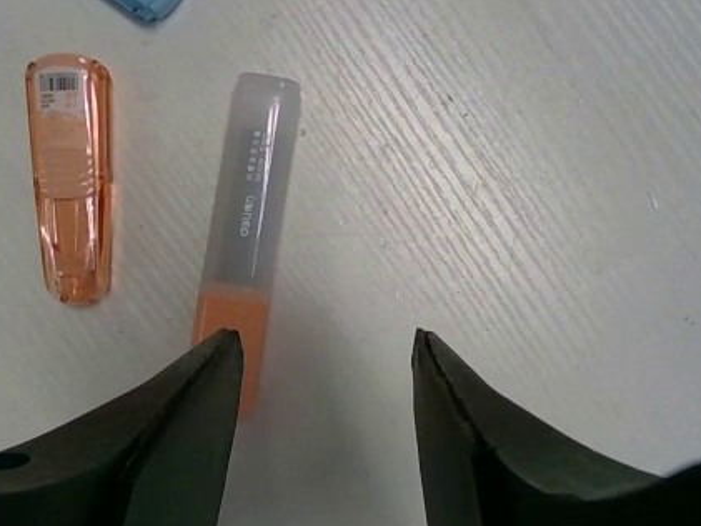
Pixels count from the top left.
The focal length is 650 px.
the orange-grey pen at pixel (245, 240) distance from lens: 220 millimetres
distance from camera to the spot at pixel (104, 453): 79 millimetres
